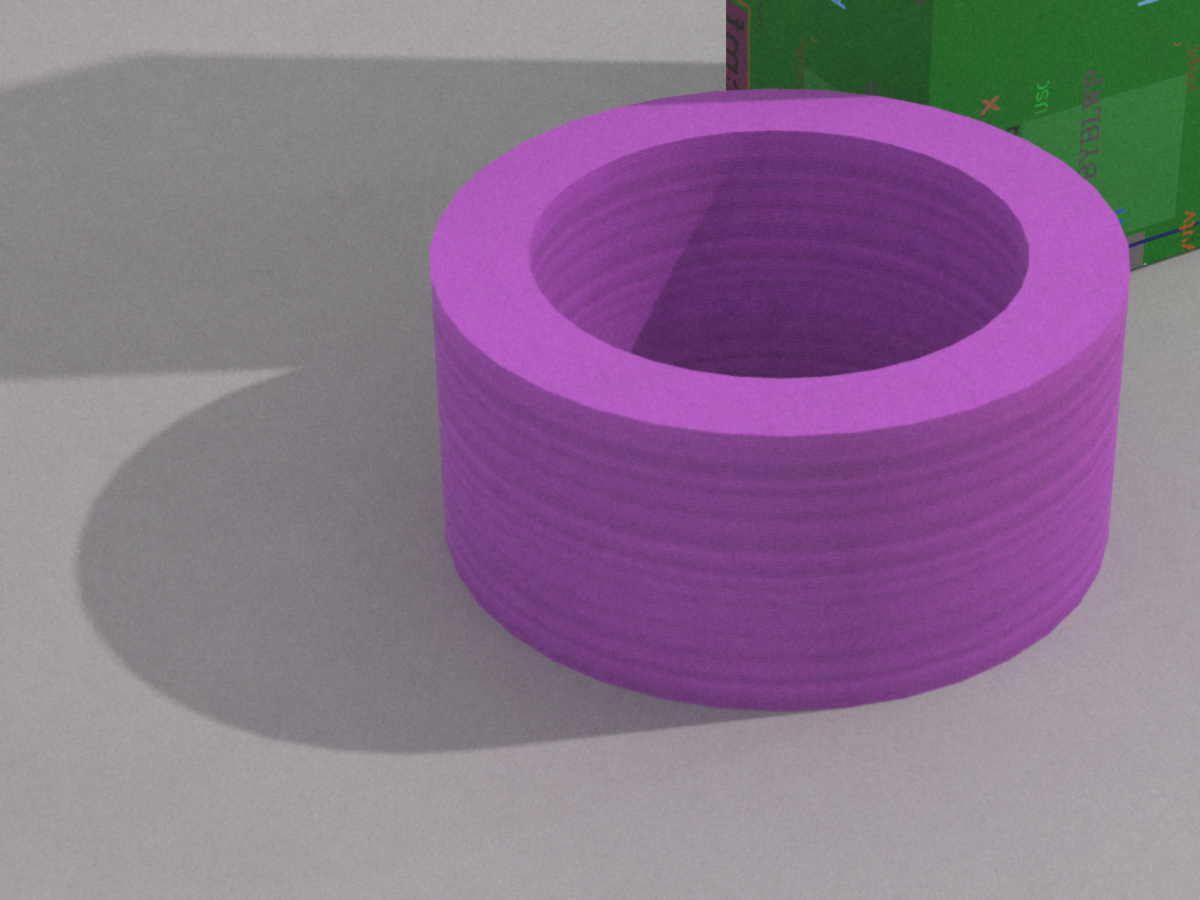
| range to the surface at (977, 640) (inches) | 18 |
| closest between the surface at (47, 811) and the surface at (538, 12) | surface at (47, 811) |
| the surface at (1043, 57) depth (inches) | 21 |
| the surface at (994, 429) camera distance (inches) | 17 |
